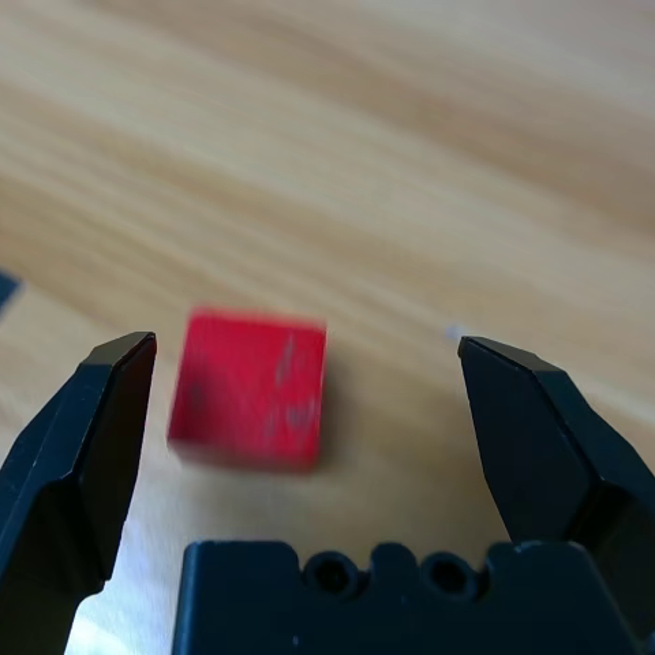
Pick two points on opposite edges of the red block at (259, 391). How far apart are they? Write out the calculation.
True span ~ 3.8 cm
Edge pixels: (177, 380), (321, 401)
Apparent span = sqrt((321 - 177)**2 + (401 - 380)**2) = 146 px
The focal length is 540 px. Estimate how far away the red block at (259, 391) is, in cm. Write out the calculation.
Distance from the camera = focal length * true span / apparent span = 540 * 3.8 / 146 = 14.1 cm
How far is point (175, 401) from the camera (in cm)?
13.9
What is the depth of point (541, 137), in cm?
23.0
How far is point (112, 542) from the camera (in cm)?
9.2
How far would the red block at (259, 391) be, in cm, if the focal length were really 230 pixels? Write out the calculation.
Distance from the camera = focal length * true span / apparent span = 230 * 3.8 / 146 = 6.0 cm
